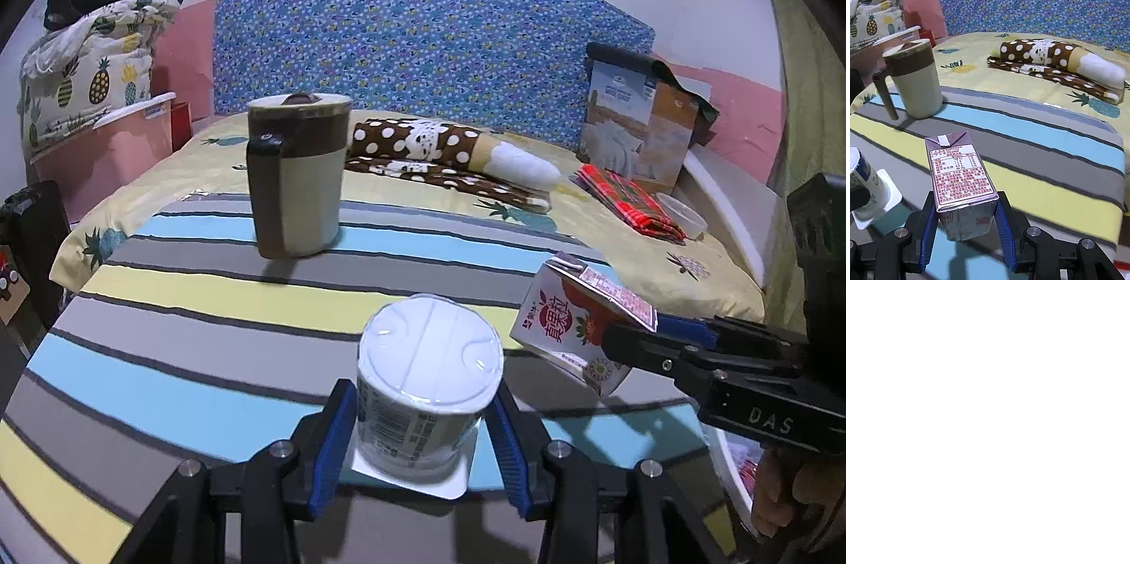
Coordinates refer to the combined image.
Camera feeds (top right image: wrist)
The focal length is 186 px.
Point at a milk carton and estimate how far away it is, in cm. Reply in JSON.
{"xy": [962, 185], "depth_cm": 11.2}
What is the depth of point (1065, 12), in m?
0.780
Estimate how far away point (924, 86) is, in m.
0.300
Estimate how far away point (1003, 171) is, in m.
0.222
